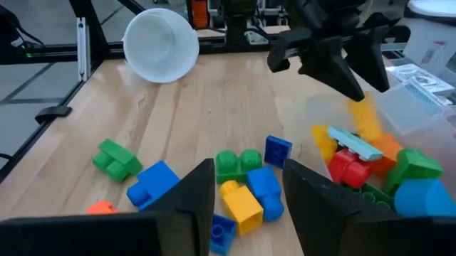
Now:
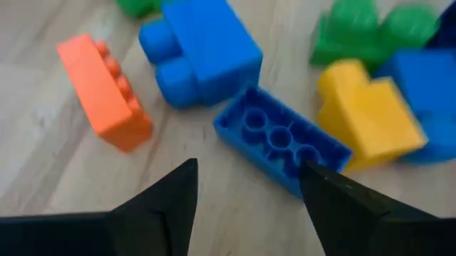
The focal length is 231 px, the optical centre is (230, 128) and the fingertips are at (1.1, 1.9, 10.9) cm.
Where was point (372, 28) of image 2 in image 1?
[235, 163]
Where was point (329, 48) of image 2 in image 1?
[221, 176]
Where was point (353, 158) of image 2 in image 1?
[238, 225]
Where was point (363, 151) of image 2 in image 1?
[237, 220]
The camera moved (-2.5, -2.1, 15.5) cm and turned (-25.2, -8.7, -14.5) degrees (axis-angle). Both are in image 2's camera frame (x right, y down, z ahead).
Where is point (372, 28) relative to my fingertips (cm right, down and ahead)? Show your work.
In image 1: (235, 163)
Lens distortion: small
Without the rotation = (235, 163) rotated by (25.2, 8.7, 14.5) degrees = (275, 65)
Disparity in x = 275 - 372 = -97 px
Pixels from centre = 275 - 230 = 45 px
Depth = (focal length * move right - pixels from centre * move ahead) / disparity = (231 * (-2.5) - 45 * 15.5) / (-97) = (-577.5 - 697.5) / (-97) = -1275 / (-97) = 13.1 cm
Right of the camera: about 8.2 cm
Down from the camera: about -5.8 cm
From the fingertips = (right, down, depth) - fingertips = (8.2, -5.8, 13.1) - (1.1, 1.9, 10.9) = (7.1, -7.7, 2.2) cm
Between the fingers? no
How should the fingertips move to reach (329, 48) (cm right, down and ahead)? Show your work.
In image 1: (221, 176)
Lens distortion: small
Without the rotation = (221, 176) rotated by (25.2, 8.7, 14.5) degrees = (258, 74)
Disparity in x = 258 - 329 = -71 px
Pixels from centre = 258 - 230 = 28 px
Depth = (focal length * move right - pixels from centre * move ahead) / disparity = (231 * (-2.5) - 28 * 15.5) / (-71) = (-577.5 - 434) / (-71) = -1011.5 / (-71) = 14.2 cm
Right of the camera = (x - centre x) * depth / focal length = (329 - 230) * 14.2 / 231 = 6.1 cm
Down from the camera = (y - centre y) * depth / focal length = (48 - 128) * 14.2 / 231 = -4.9 cm
From the fingertips = (right, down, depth) - fingertips = (6.1, -4.9, 14.2) - (1.1, 1.9, 10.9) = (5.0, -6.8, 3.3) cm
Between the fingers? no
